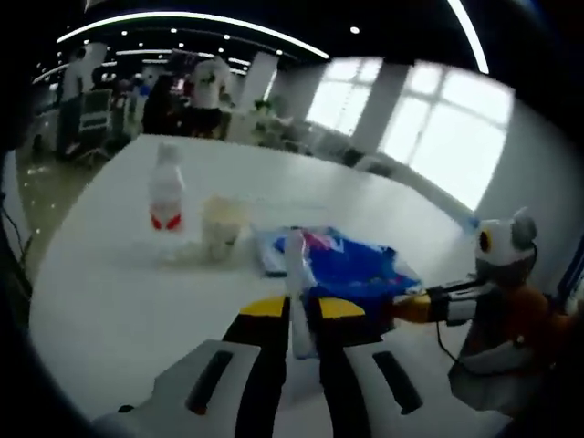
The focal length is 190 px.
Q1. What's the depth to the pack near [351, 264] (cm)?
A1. 16 centimeters

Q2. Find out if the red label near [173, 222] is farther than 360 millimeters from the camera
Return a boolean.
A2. false

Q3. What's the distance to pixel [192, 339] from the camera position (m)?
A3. 0.17 meters

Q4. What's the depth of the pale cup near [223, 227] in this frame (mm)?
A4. 254 millimeters

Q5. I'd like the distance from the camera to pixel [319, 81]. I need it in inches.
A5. 153 inches

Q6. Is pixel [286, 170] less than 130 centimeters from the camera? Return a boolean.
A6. true

